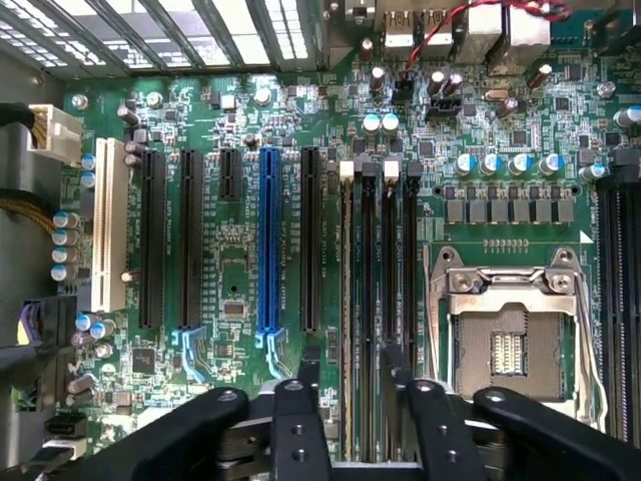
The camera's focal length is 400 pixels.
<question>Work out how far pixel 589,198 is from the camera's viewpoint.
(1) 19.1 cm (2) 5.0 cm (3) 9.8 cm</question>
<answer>1</answer>
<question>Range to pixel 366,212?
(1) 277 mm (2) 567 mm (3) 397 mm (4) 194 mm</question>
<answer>4</answer>
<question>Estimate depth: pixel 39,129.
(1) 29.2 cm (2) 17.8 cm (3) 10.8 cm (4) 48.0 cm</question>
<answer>2</answer>
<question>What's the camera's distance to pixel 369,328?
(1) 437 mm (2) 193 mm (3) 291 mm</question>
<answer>2</answer>
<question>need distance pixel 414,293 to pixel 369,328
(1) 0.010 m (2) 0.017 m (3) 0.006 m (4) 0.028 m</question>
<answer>4</answer>
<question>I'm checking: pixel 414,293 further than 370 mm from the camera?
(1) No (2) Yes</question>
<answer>1</answer>
